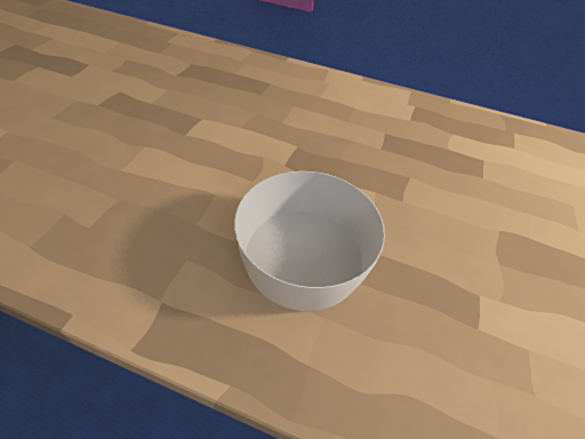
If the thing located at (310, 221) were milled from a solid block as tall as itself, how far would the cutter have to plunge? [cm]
~5.8 centimeters.

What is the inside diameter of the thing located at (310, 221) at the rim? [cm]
~14.5 centimeters.

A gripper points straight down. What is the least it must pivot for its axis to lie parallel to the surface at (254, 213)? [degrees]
~9 deg.

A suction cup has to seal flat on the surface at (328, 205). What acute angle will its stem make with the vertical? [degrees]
~80 deg.

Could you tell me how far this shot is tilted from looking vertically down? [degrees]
~40 deg.

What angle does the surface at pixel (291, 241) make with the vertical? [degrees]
~90 deg.

